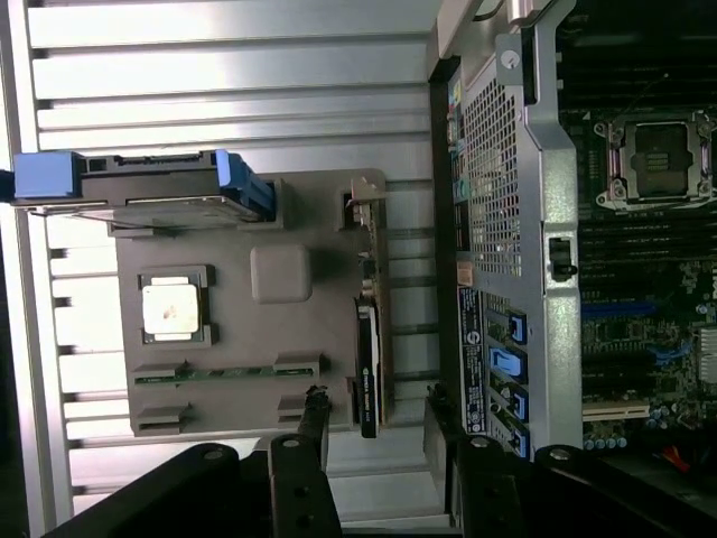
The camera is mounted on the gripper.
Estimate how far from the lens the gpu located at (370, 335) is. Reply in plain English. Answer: The estimated depth of the gpu located at (370, 335) from the camera is 28.4cm.
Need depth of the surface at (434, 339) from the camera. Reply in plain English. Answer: The distance between the lens and the surface at (434, 339) is 36.9cm.
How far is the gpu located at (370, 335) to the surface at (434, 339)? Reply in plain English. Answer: The distance from the gpu located at (370, 335) to the surface at (434, 339) is 10.3cm.
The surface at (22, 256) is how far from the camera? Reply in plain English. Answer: From the lens, the surface at (22, 256) is about 35.9cm away.
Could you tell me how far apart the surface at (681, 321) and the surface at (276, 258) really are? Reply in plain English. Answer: The surface at (276, 258) lies at a distance from the surface at (681, 321) of about 33.7cm.
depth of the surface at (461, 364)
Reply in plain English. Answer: The estimated depth of the surface at (461, 364) from the camera is 35.3cm.
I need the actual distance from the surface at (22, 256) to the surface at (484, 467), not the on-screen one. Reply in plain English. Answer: Straight-line distance, the surface at (22, 256) to the surface at (484, 467): 40.6cm.
